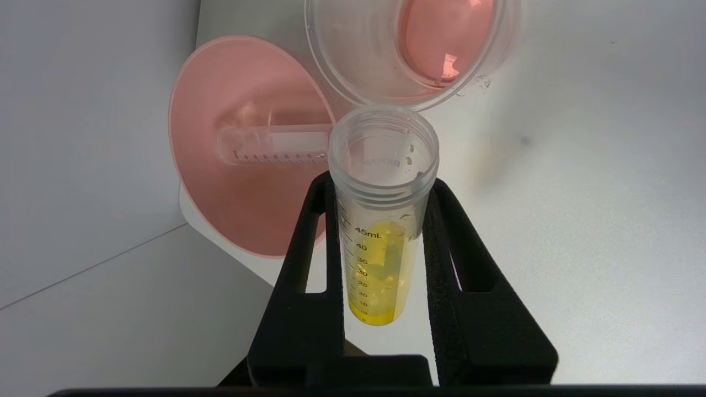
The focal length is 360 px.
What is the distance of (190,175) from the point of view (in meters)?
0.277

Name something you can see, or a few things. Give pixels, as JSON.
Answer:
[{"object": "small clear glass beaker", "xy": [408, 50]}]

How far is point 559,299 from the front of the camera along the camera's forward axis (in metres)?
0.248

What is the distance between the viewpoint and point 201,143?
0.282 metres

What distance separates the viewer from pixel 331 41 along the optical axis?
0.521ft

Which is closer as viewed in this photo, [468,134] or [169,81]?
[468,134]

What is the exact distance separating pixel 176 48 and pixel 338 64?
0.720 ft

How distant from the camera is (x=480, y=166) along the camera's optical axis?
0.797 feet

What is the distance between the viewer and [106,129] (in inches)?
11.36

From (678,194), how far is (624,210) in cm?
2.6

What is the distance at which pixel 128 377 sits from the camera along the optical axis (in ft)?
1.506

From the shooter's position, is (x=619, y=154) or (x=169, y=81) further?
(x=169, y=81)

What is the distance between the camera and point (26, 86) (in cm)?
22.9

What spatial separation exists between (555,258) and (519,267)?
2.4 cm

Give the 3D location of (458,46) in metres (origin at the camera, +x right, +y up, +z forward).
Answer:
(0.069, 0.095, 0.224)

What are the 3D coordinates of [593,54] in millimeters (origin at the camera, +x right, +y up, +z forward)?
(135, 78, 195)

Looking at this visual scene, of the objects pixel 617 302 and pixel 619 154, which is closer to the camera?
pixel 619 154

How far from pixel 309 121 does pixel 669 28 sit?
8.77 inches
